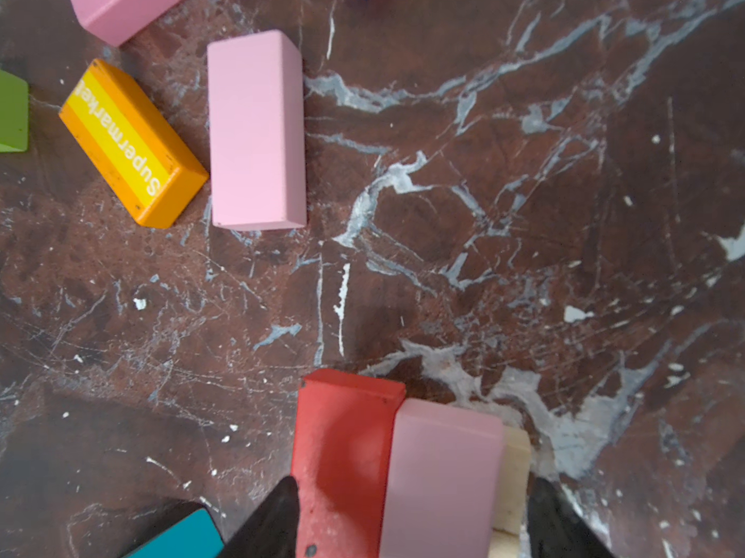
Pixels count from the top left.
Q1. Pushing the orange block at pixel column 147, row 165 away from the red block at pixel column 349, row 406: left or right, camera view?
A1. Left

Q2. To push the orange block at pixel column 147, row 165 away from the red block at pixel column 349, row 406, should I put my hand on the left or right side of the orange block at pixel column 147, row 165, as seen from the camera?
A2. Right

